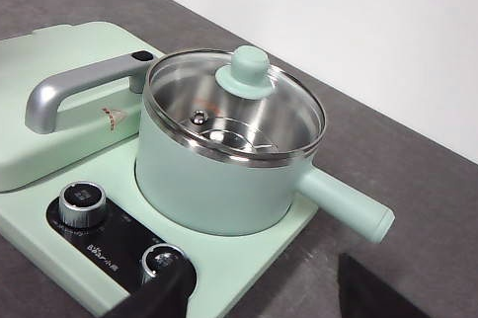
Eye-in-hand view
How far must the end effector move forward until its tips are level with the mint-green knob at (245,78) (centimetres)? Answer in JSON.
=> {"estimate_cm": 25.6}
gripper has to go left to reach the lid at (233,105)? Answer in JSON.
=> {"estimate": true}
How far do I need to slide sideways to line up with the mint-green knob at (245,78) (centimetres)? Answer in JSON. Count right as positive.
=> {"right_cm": -1.4}
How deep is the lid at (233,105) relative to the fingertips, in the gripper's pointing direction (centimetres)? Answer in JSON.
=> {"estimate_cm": 29.2}
